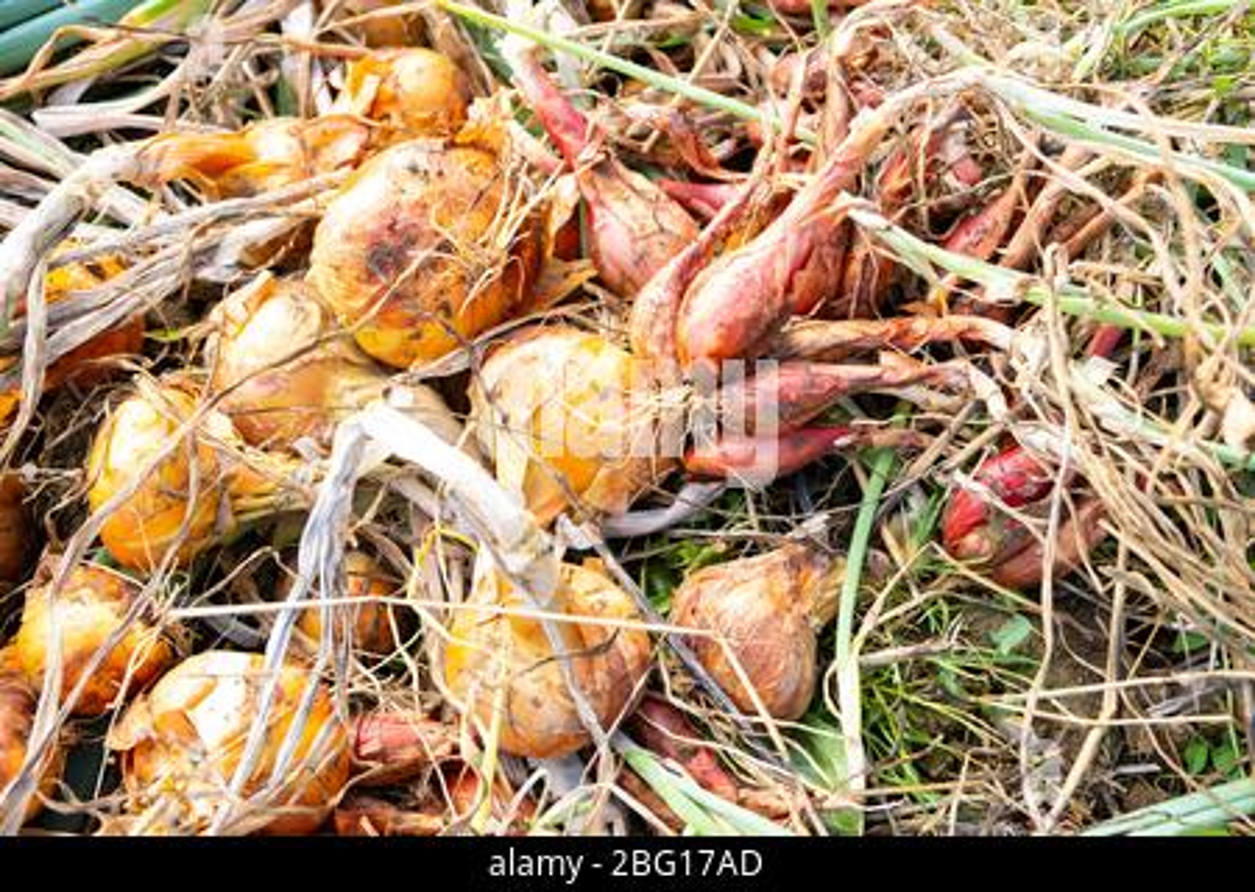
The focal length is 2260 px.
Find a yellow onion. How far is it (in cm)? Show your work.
Pixel: (297, 369)
Edge pixels: (216, 333), (455, 439)
Size in pixels = √((455 - 216)² + (439 - 333)²) = 261 px
Actual size ≈ 8.5 cm
Depth = focal length × actual size / size in pixels = 2260 × 8.5 / 261 = 73.6 cm
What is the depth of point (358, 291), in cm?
72.6
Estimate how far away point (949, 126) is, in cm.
74.0
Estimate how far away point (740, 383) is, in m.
0.703
